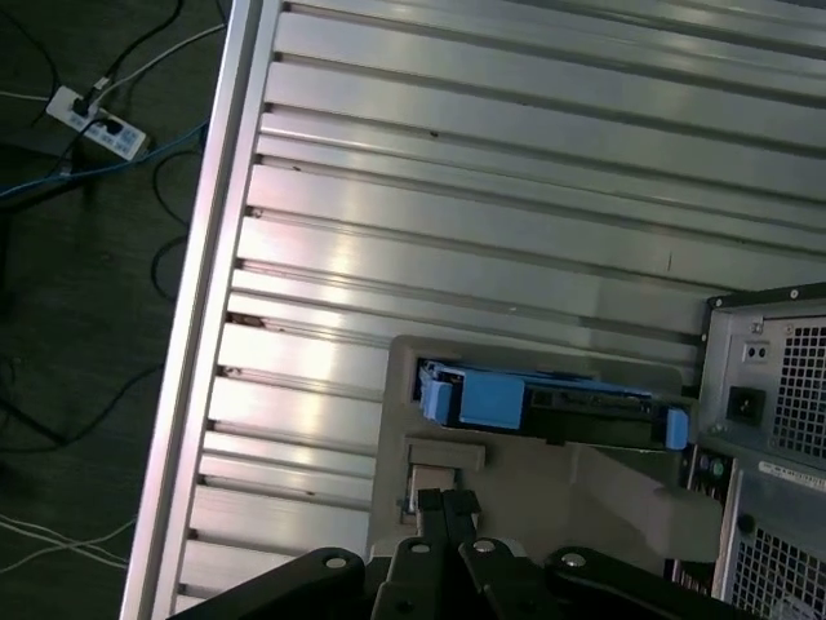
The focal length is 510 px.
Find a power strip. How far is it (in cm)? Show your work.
Pixel: (130, 141)
Edge pixels: (90, 139), (106, 111)
Apparent size = √((106 − 90)² + (139 − 111)²) = 32 px
True size ≈ 7.6 cm
Depth = focal length × true size ÷ apparent size = 510 × 7.6 ÷ 32 = 121.1 cm
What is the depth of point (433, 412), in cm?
21.4
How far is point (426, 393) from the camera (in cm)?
22.7
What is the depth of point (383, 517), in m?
0.363
